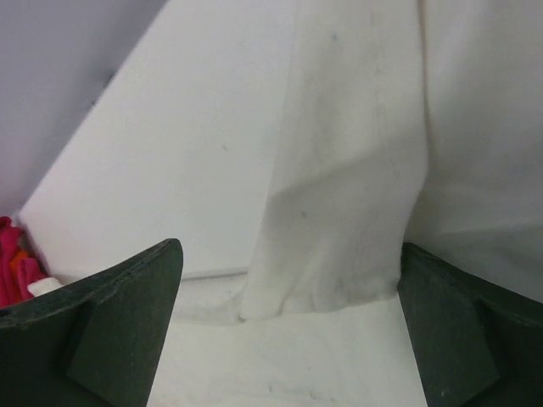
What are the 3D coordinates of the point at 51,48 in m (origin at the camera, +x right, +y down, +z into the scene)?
(-0.144, -0.101, 0.248)

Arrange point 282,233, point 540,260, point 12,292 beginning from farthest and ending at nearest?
point 12,292 → point 282,233 → point 540,260

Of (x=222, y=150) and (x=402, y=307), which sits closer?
(x=402, y=307)

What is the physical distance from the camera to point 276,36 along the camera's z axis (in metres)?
0.163

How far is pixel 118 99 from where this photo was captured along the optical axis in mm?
266

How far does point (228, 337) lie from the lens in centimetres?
23.9

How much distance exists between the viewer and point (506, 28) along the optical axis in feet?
0.344

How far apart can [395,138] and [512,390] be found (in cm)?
8.8

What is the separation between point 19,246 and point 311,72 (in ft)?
1.662

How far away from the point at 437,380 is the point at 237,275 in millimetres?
134

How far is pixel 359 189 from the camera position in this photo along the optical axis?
0.145m

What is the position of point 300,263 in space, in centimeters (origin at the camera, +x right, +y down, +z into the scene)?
(1.4, 2.8, 17.5)

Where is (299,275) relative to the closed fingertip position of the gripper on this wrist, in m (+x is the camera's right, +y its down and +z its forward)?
(0.007, 0.017, 0.029)

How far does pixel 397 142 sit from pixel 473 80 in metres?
0.031

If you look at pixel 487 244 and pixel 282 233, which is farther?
pixel 282 233

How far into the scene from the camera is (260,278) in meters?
0.197

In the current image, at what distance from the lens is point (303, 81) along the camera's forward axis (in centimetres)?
15.0

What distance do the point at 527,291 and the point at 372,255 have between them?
5.5 centimetres

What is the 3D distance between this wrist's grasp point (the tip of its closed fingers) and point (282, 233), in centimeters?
2.8

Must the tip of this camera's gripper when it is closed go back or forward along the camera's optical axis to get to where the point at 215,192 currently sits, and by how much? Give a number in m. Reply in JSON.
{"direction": "forward", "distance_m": 0.066}

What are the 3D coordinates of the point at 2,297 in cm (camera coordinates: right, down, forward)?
(-32.6, 11.4, 46.4)

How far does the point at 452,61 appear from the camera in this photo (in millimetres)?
117

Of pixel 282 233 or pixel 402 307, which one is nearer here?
pixel 402 307

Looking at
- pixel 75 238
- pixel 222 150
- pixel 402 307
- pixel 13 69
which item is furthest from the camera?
pixel 75 238

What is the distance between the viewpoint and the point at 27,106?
1.006 ft

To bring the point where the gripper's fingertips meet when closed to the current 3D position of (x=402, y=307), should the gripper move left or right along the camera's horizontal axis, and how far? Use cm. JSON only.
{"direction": "right", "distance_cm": 4.3}
